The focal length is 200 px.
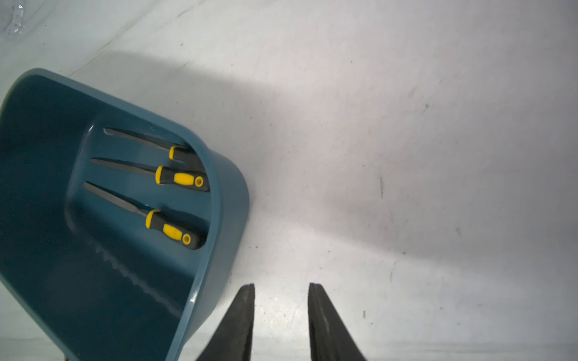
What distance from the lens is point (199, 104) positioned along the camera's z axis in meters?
0.20

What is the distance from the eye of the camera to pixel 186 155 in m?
0.17

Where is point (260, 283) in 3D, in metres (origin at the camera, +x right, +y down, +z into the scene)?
(-0.018, 0.079, 0.166)

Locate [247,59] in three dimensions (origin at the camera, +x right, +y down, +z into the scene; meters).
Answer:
(-0.032, -0.102, 0.182)

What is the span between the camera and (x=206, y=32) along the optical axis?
198 mm

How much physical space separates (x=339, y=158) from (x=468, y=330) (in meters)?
0.13

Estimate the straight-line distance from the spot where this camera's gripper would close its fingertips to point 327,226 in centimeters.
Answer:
6.9

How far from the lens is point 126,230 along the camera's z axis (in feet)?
0.70

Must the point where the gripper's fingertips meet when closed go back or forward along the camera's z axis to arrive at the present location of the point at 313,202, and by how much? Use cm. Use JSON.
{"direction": "forward", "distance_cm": 6.2}

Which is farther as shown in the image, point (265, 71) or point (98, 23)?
point (98, 23)

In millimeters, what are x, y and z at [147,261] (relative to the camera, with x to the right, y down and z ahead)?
(-136, 75, 202)

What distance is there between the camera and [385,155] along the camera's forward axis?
0.14 meters

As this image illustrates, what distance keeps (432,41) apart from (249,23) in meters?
0.15

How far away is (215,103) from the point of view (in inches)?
7.46

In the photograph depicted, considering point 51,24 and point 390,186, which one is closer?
point 390,186

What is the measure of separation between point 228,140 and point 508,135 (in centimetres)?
19.7

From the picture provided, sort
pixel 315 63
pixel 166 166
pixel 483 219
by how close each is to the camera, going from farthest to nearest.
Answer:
pixel 166 166 → pixel 315 63 → pixel 483 219

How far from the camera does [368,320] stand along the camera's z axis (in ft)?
0.47

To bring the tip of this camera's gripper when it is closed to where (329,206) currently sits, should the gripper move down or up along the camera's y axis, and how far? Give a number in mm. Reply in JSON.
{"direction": "up", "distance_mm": 32}

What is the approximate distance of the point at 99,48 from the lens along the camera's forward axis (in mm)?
247

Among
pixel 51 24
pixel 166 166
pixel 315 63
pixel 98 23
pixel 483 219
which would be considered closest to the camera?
pixel 483 219

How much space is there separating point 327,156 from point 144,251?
200 mm

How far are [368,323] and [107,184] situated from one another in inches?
11.17

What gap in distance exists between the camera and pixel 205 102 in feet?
0.63

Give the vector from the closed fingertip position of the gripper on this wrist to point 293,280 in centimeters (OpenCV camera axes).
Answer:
(0.8, 2.2, 6.3)

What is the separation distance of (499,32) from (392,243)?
0.472ft

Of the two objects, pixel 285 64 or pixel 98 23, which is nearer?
pixel 285 64
